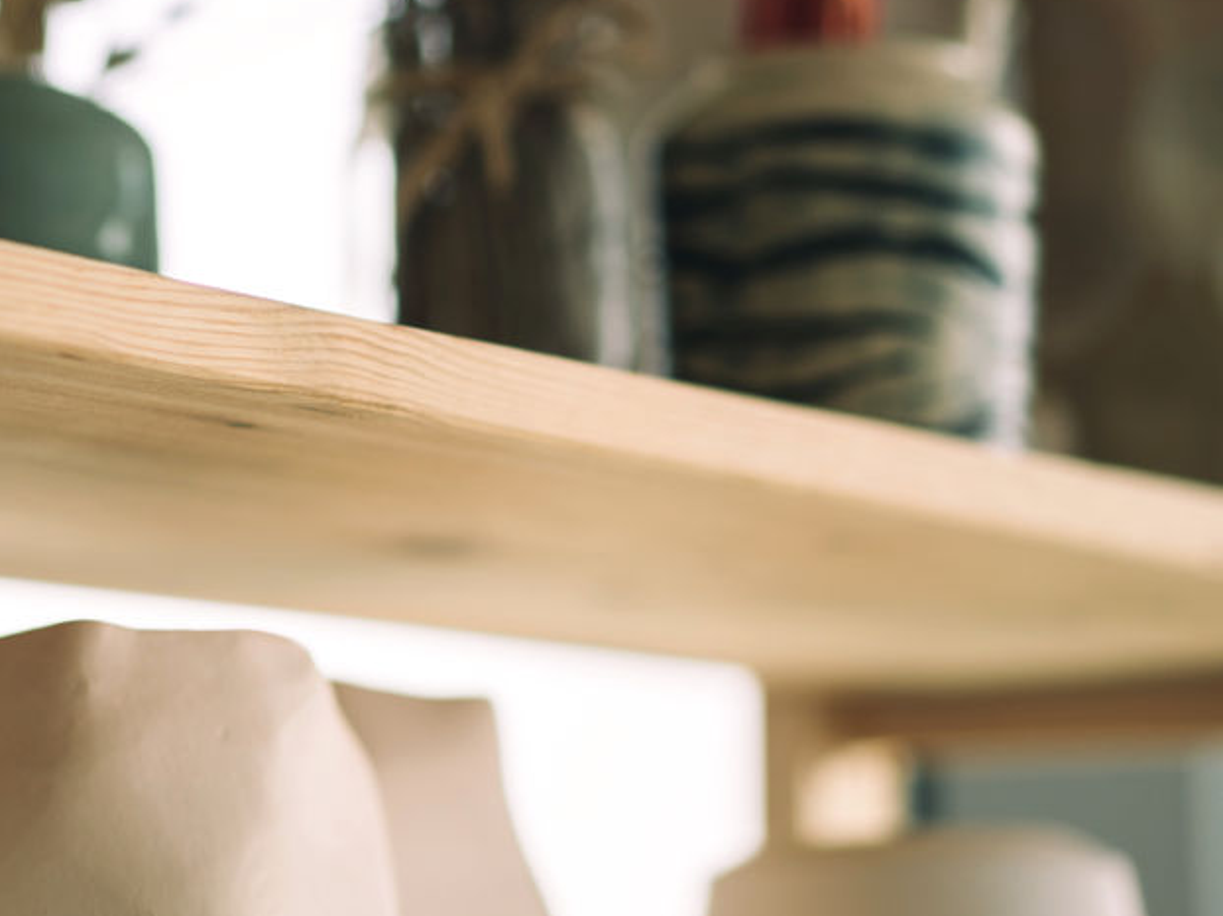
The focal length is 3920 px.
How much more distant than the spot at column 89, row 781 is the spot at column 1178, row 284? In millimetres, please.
369 millimeters more distance.

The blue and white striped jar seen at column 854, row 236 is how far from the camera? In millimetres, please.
About 1159 millimeters.

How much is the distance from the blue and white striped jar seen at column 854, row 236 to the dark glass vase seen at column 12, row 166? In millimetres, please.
Straight line: 279 millimeters.

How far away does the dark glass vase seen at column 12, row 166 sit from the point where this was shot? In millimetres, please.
1009 millimeters.

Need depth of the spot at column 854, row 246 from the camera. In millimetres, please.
1158 millimeters.

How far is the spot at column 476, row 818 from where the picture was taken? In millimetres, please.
About 1129 millimeters.

